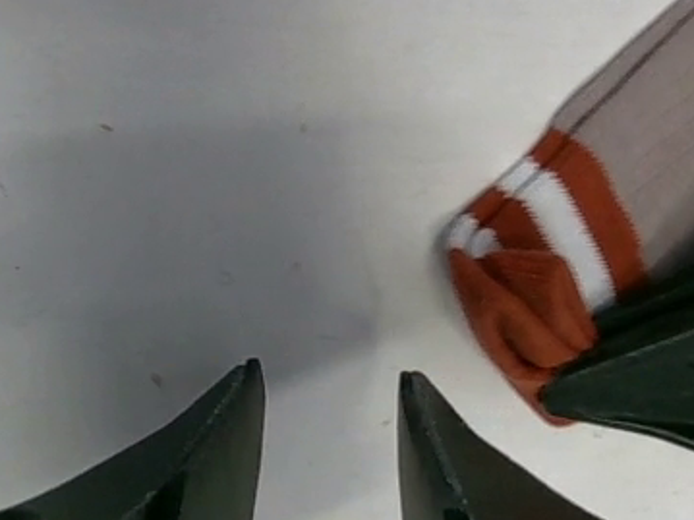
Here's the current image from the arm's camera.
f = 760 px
[request] How far from the camera would you say the spot at pixel (62,395) is?
[reply] About 0.137 m
[request] Compute the depth of the spot at pixel (478,273) in camera coordinates.
[reply] About 0.166 m
[request] Can you measure the spot at pixel (677,215) to the spot at pixel (225,422)?
[reply] About 0.143 m
[request] Estimate how far from the lens the spot at pixel (578,339) is.
[reply] About 0.179 m
[request] Guess how far the spot at pixel (611,389) is from the lens.
[reply] About 0.183 m
[request] The spot at pixel (677,215) is how far from the camera?
[reply] About 0.200 m
